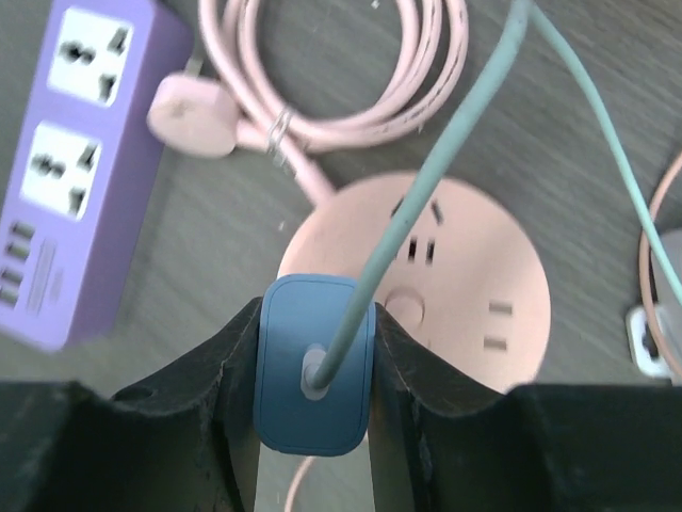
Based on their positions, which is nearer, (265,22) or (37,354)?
(265,22)

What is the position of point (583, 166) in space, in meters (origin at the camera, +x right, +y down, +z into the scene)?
(0.095, -0.035, 0.184)

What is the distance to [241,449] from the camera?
0.101 meters

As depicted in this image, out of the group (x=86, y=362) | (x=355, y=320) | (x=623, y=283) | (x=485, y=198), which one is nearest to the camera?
(x=355, y=320)

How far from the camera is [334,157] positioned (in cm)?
20.1

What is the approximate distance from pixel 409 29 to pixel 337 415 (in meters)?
0.150

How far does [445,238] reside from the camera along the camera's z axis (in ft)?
0.545

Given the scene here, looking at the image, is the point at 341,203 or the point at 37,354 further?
the point at 37,354

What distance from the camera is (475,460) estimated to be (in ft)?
0.160

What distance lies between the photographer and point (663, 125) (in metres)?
0.178

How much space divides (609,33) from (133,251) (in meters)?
0.224

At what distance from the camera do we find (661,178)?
179mm

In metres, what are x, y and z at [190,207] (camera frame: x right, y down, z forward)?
(-0.071, -0.023, 0.215)

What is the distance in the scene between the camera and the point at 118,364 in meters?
0.227

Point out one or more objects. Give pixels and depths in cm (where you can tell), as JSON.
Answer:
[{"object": "round pink socket", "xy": [426, 277], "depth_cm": 16.8}, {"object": "blue plug", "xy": [315, 364], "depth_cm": 10.8}, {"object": "purple power strip", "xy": [75, 172], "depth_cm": 19.1}, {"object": "teal cable", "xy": [454, 136]}]

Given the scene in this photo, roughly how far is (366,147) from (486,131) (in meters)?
0.049

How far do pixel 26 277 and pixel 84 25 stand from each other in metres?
0.111

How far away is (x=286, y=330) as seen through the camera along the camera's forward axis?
11.0 cm
